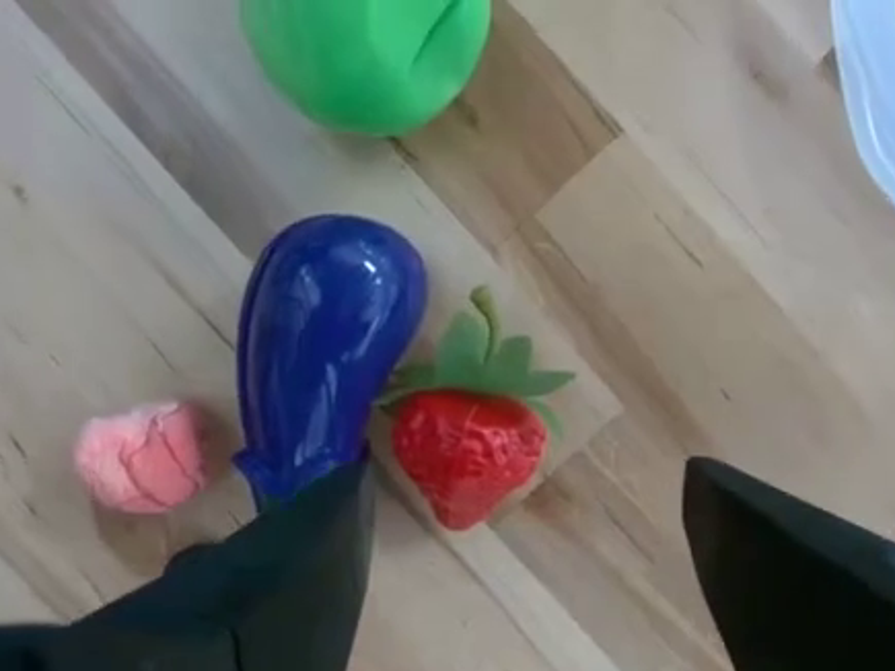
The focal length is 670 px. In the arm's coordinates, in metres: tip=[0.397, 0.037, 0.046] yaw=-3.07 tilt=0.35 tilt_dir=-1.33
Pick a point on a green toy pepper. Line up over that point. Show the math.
Green toy pepper: at (371, 60)
Where the gripper would land: (531, 458)
Offset right in the image: about -0.031 m
Offset up in the image: about 0.076 m
Image right, in the arm's axes = (cos(yaw), sin(yaw)) = (cos(-3.07), sin(-3.07)) = (-0.997, -0.072)
Image up, in the arm's axes = (-sin(yaw), cos(yaw)) = (0.072, -0.997)
Move = offset right * image right + offset up * image up = -0.031 * (-0.997, -0.072) + 0.076 * (0.072, -0.997) = (0.036, -0.074) m
New position = tip + move = (0.397, 0.037) + (0.036, -0.074) = (0.433, -0.037) m
Length of the move = sqrt(0.036^2 + (-0.074)^2) = 0.082 m
Lined up before moving (within 0.02 m)? 0.082 >= 0.02, so no
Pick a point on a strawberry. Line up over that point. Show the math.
Strawberry: at (472, 418)
Where the gripper would land: (531, 458)
Offset right in the image: about -0.012 m
Offset up in the image: about 0.009 m
Image right, in the arm's axes = (cos(yaw), sin(yaw)) = (cos(-3.07), sin(-3.07)) = (-0.997, -0.072)
Image up, in the arm's axes = (-sin(yaw), cos(yaw)) = (0.072, -0.997)
Move = offset right * image right + offset up * image up = -0.012 * (-0.997, -0.072) + 0.009 * (0.072, -0.997) = (0.013, -0.008) m
New position = tip + move = (0.397, 0.037) + (0.013, -0.008) = (0.410, 0.029) m
Length of the move = sqrt(0.013^2 + (-0.008)^2) = 0.015 m
Lined up before moving (within 0.02 m)? 0.015 < 0.02, so yes
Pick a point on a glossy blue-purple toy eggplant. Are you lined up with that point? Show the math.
Glossy blue-purple toy eggplant: at (334, 299)
Where the gripper would land: (531, 458)
Offset right in the image: about -0.040 m
Offset up in the image: about 0.033 m
Image right, in the arm's axes = (cos(yaw), sin(yaw)) = (cos(-3.07), sin(-3.07)) = (-0.997, -0.072)
Image up, in the arm's axes = (-sin(yaw), cos(yaw)) = (0.072, -0.997)
Move = offset right * image right + offset up * image up = -0.040 * (-0.997, -0.072) + 0.033 * (0.072, -0.997) = (0.042, -0.030) m
New position = tip + move = (0.397, 0.037) + (0.042, -0.030) = (0.439, 0.007) m
Length of the move = sqrt(0.042^2 + (-0.030)^2) = 0.052 m
Lined up (within 0.02 m)? 0.052 >= 0.02, so no
